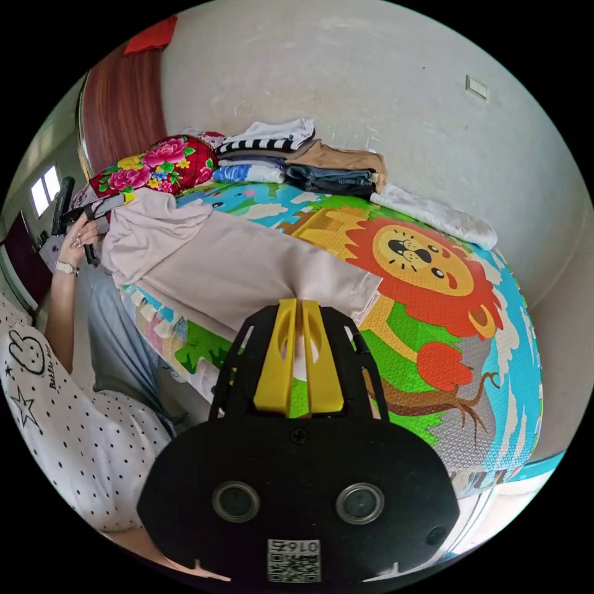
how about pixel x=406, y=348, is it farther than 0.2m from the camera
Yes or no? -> yes
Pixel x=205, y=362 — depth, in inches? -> approximately 10.4in
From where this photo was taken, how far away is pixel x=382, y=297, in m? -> approximately 0.336m
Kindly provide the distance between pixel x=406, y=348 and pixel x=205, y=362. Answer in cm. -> approximately 35.1cm
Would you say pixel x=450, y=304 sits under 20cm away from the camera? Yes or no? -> no
